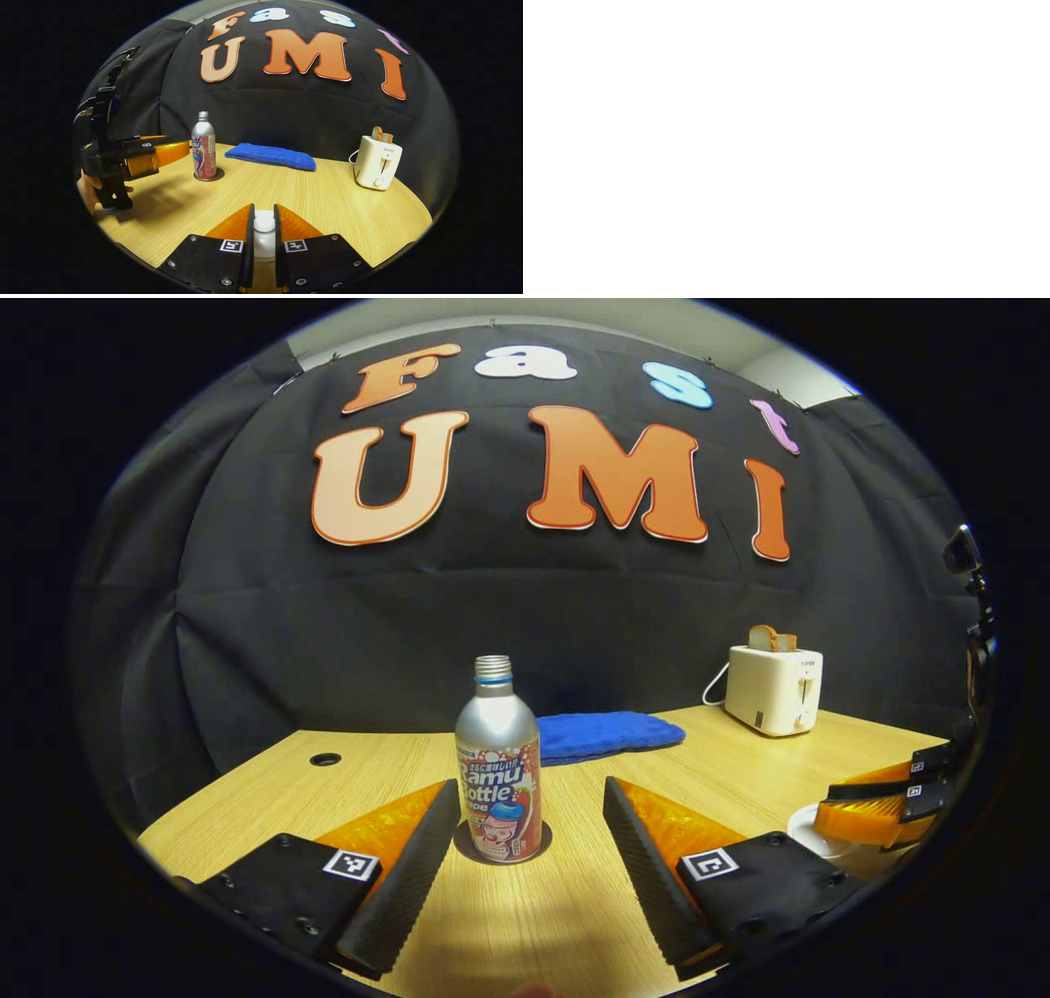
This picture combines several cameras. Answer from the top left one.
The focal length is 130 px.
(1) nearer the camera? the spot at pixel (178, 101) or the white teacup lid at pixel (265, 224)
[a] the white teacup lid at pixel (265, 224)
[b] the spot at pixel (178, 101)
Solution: a
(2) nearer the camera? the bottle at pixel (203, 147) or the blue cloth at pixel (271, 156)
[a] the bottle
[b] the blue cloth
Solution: a
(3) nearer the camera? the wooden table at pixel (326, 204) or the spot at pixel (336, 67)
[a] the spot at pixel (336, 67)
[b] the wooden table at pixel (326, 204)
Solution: b
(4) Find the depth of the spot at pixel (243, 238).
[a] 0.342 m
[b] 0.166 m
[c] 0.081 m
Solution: c
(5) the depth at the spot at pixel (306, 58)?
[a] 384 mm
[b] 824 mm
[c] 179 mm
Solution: a
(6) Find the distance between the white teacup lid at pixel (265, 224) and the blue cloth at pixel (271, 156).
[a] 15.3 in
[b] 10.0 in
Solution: a
